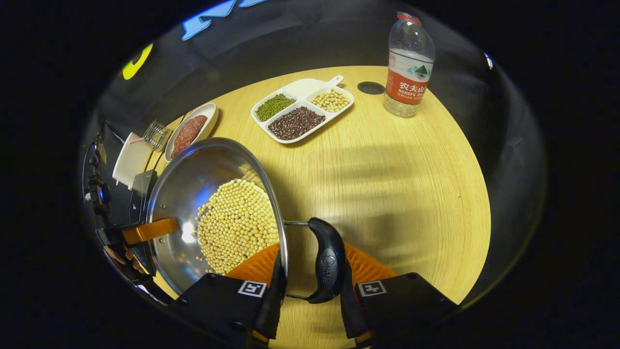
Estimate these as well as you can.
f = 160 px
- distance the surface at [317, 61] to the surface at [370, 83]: 18.4 centimetres
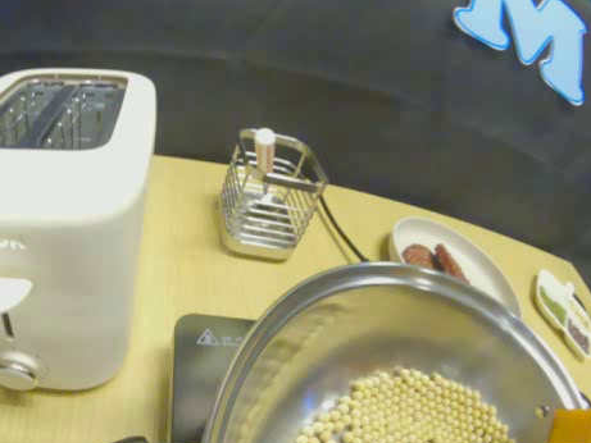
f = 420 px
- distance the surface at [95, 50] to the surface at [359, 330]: 47.1 centimetres
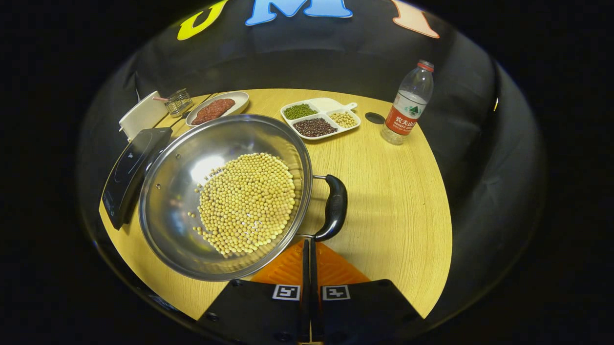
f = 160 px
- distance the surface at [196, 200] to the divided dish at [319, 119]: 31.5 centimetres
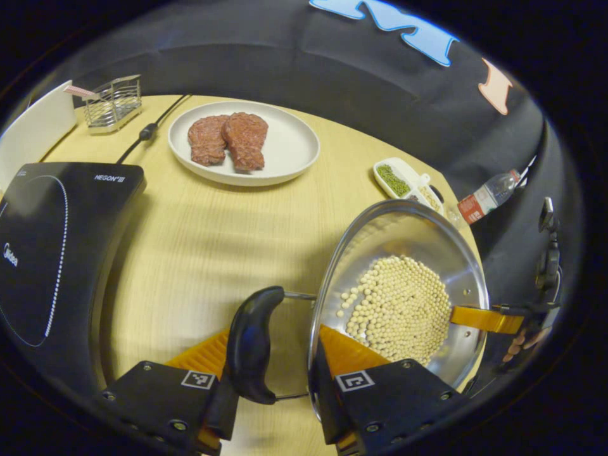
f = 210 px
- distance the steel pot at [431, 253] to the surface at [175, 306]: 30.9 centimetres
